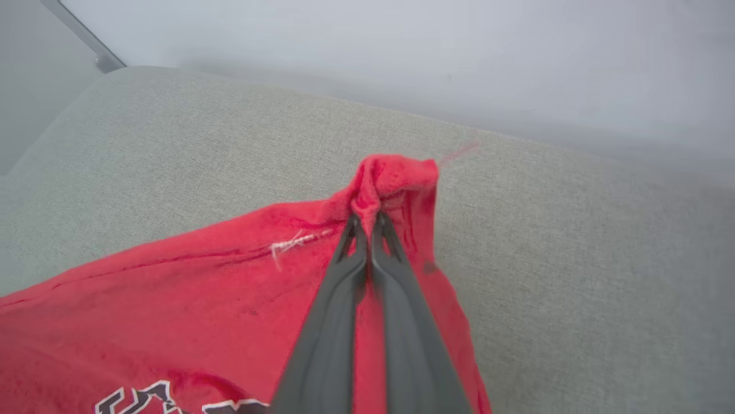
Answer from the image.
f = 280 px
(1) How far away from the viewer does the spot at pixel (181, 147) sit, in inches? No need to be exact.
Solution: About 14 in from the camera.
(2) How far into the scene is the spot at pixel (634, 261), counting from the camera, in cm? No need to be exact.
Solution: About 23 cm from the camera.
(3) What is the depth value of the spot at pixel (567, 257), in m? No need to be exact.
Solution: It's about 0.24 m away.
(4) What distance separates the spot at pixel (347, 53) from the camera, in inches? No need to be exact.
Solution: Close to 18 in.
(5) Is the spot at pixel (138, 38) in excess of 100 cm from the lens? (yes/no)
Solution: no
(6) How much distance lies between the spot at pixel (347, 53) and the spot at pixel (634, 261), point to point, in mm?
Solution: About 452 mm apart.
